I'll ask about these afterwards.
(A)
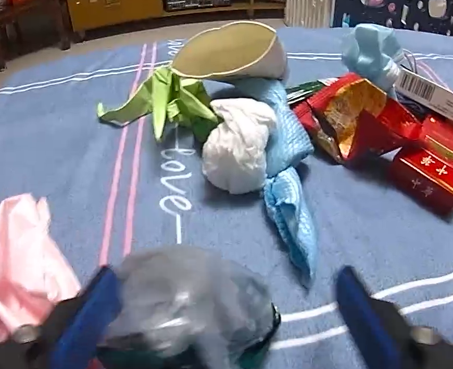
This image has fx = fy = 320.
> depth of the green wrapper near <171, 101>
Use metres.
About 0.237 m
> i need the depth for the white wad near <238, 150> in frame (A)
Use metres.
About 0.182 m
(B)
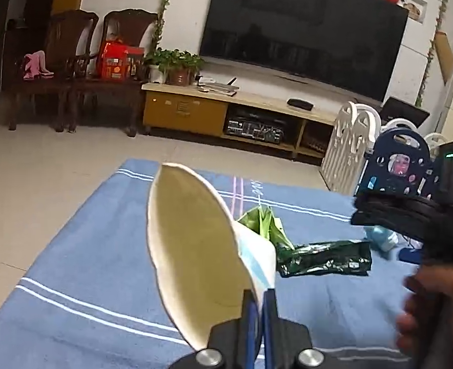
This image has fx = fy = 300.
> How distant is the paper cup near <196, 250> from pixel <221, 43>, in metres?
About 2.561 m
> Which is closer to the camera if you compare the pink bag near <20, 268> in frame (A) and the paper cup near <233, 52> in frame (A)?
The pink bag
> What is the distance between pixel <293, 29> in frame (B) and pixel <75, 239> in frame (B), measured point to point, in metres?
About 2.493 m
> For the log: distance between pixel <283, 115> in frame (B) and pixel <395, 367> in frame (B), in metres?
About 2.161 m
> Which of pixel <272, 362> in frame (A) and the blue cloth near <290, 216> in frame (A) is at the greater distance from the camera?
The blue cloth near <290, 216> in frame (A)
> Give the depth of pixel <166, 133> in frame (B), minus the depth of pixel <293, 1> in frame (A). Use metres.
0.730 m
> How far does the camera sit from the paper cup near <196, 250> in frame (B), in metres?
About 0.153 m
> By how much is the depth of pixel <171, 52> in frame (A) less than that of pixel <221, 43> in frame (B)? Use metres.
2.010 m
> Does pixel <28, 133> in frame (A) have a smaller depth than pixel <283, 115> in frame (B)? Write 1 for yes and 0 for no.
1
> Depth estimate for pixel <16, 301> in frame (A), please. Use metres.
About 0.100 m
